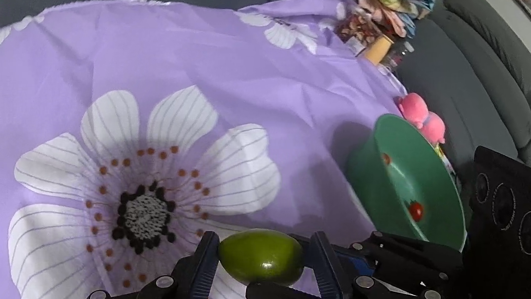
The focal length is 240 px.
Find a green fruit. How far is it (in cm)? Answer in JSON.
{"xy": [256, 254], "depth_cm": 10.5}
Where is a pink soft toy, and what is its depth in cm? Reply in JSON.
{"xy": [412, 105], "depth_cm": 53.9}
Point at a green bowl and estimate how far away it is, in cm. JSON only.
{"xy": [416, 174], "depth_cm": 33.5}
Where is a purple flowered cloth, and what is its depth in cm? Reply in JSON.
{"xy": [122, 129], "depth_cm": 15.8}
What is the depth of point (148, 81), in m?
0.205
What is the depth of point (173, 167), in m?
0.165
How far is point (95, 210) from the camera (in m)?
0.127
